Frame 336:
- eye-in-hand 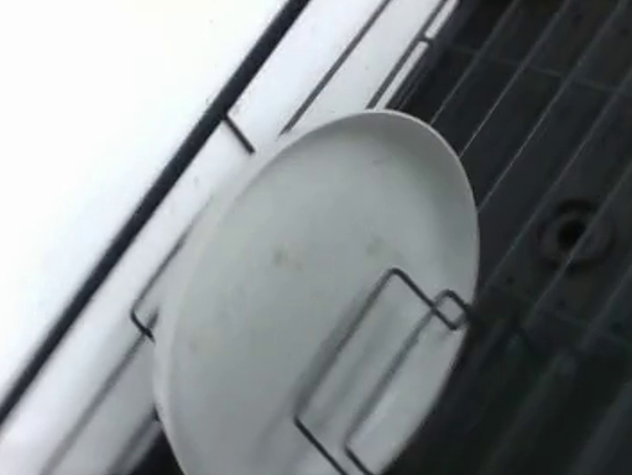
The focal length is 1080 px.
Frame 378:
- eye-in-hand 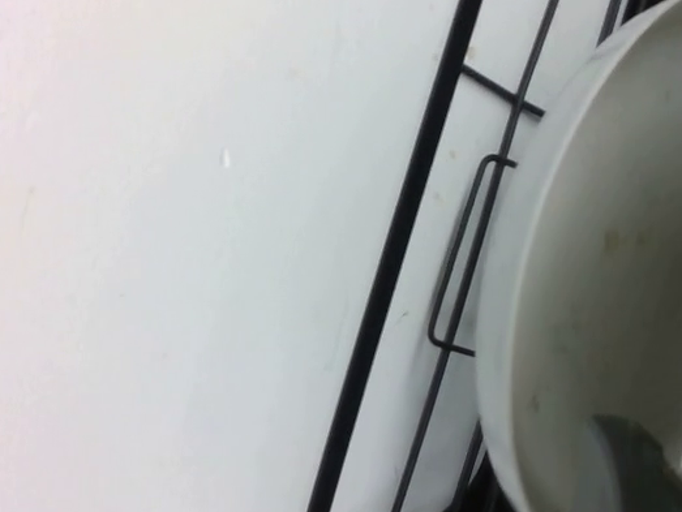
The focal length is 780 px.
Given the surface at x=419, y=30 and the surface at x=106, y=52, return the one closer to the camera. The surface at x=106, y=52.
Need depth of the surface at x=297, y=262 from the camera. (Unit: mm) 280 millimetres.
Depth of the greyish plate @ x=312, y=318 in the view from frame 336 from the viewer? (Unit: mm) 488 millimetres.
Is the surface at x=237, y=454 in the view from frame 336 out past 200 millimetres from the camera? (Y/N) Y.
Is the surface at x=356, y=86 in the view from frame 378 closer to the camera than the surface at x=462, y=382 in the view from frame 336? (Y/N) Y.
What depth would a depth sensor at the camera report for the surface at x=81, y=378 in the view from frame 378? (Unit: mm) 238 millimetres.
